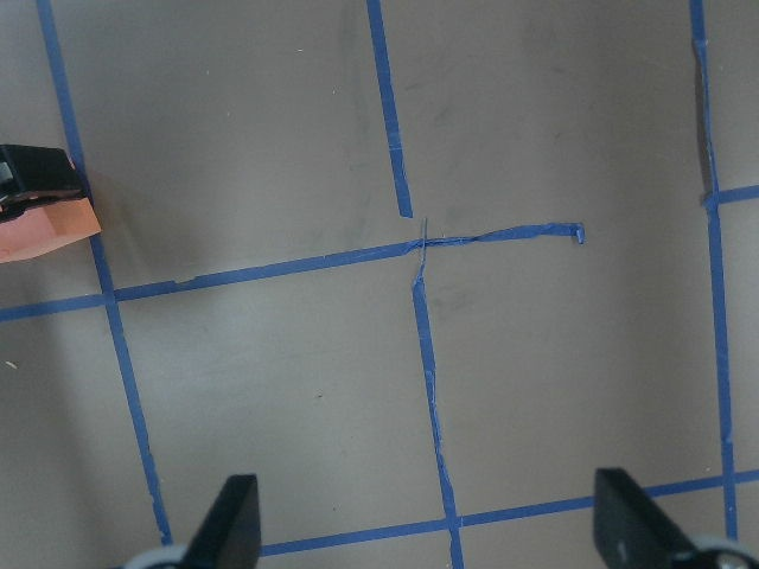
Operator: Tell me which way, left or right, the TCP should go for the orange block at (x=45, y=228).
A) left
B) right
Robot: A) left
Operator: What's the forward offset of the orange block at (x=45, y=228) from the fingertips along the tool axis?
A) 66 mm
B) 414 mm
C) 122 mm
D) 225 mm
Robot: D) 225 mm
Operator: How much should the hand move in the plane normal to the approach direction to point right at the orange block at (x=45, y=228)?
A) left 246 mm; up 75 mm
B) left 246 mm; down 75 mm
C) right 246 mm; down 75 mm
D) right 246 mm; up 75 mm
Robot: A) left 246 mm; up 75 mm
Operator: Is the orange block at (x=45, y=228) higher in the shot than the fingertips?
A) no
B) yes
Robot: B) yes
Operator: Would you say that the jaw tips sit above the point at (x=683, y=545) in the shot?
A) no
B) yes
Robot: B) yes
